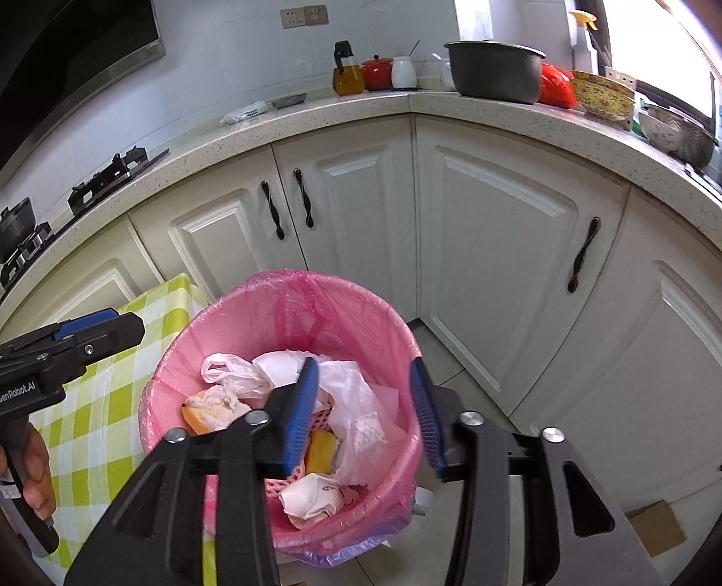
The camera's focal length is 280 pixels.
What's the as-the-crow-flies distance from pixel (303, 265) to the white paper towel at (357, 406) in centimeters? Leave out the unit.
45.7
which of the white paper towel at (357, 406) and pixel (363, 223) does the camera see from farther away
pixel (363, 223)
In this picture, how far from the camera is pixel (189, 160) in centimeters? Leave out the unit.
34.2
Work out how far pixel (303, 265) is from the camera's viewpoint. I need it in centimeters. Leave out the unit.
61.2
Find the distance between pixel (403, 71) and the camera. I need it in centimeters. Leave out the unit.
59.2
